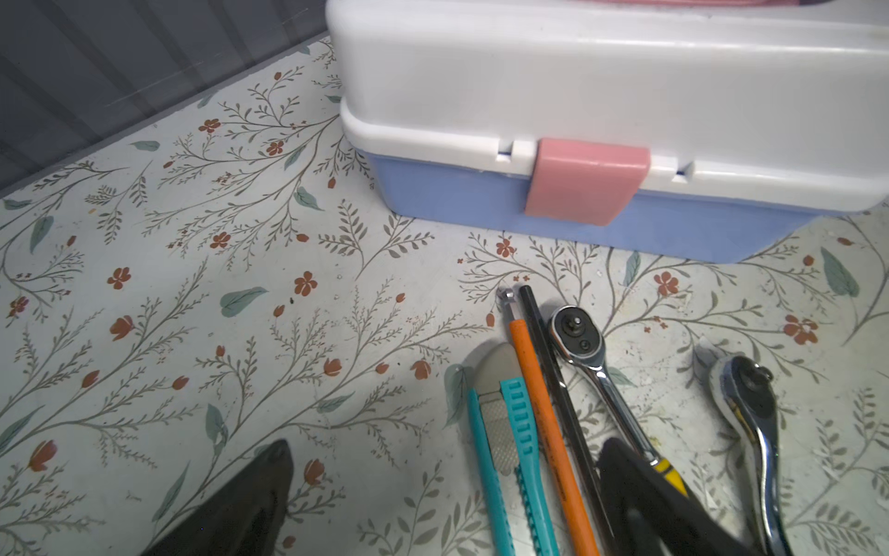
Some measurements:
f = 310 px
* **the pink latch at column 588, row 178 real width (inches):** 1.9
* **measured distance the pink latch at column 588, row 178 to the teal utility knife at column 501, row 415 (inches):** 4.7
